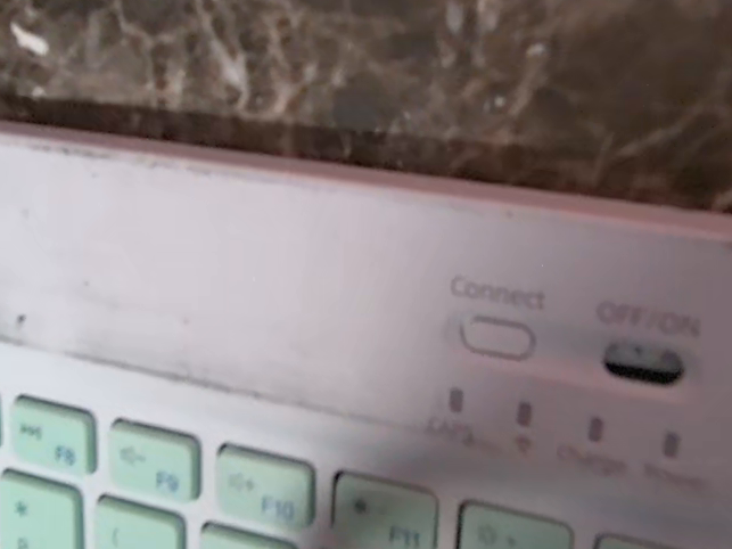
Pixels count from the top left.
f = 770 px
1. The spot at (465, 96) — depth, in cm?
8.9
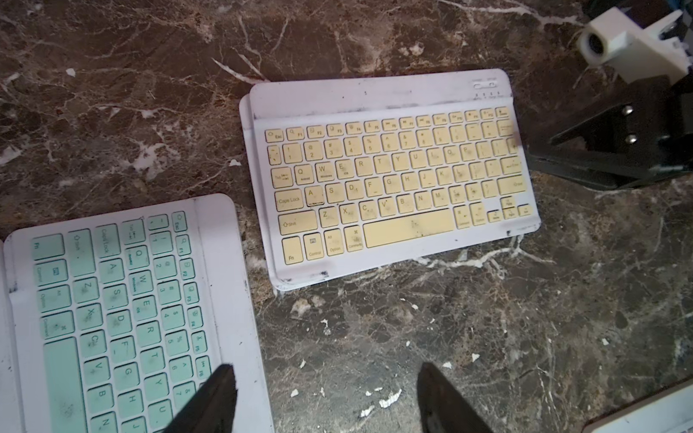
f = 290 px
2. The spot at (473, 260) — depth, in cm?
28.0
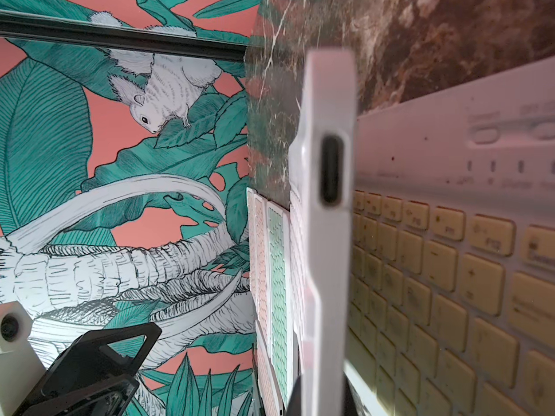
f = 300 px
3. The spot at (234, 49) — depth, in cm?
73.7
